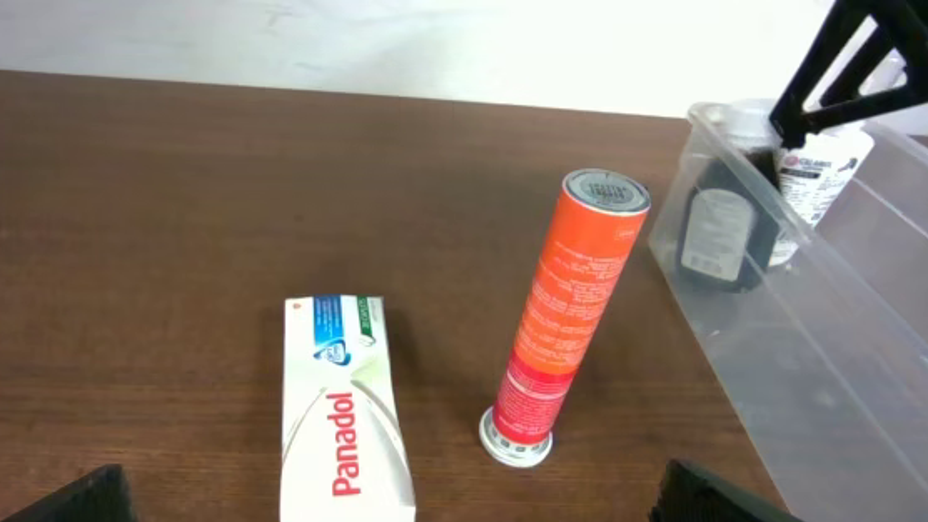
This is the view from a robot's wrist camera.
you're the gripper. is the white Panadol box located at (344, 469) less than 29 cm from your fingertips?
yes
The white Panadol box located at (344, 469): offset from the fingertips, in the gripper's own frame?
left 2.1 cm, down 7.9 cm and forward 9.0 cm
